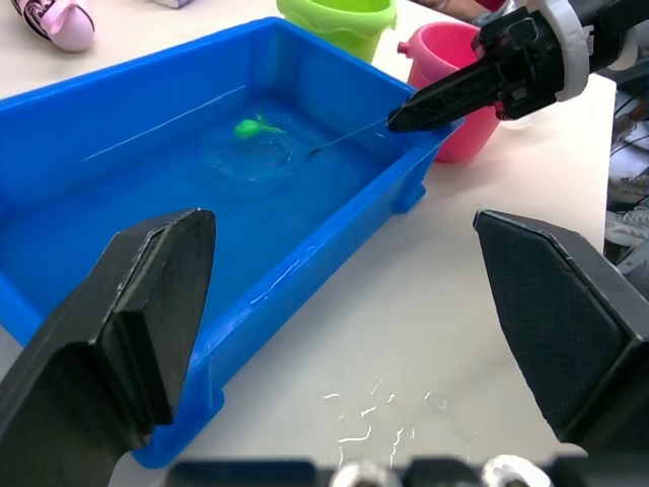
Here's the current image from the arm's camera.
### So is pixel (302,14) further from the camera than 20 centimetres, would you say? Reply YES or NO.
YES.

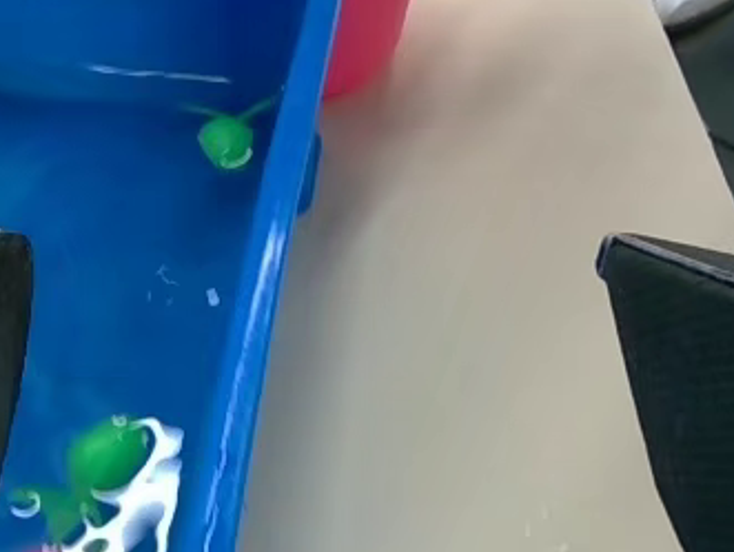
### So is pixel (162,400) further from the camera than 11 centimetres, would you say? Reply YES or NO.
YES.

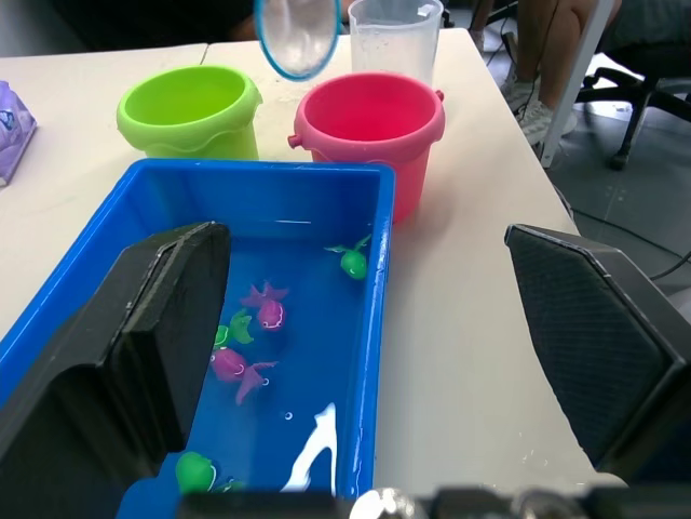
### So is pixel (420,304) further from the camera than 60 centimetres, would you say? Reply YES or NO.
NO.

